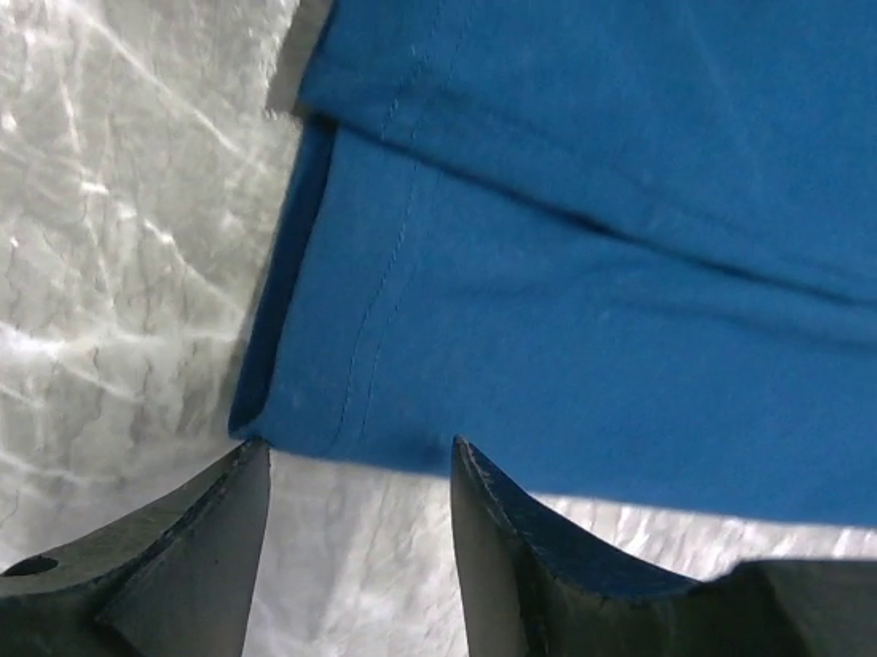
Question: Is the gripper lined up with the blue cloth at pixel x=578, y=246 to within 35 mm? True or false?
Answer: false

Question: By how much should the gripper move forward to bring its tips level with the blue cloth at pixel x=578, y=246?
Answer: 5.0 cm

